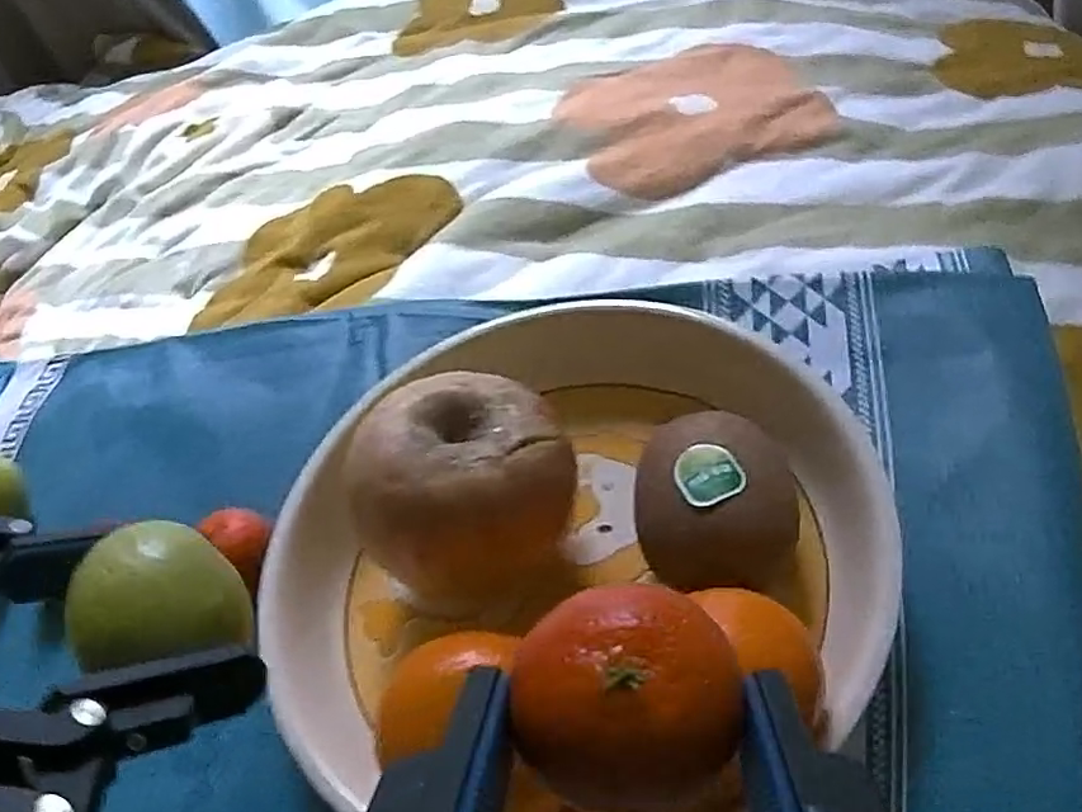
Q: What would you say the width of the wrinkled brown apple located at x=459, y=473 is, in cm?
A: 6.7 centimeters.
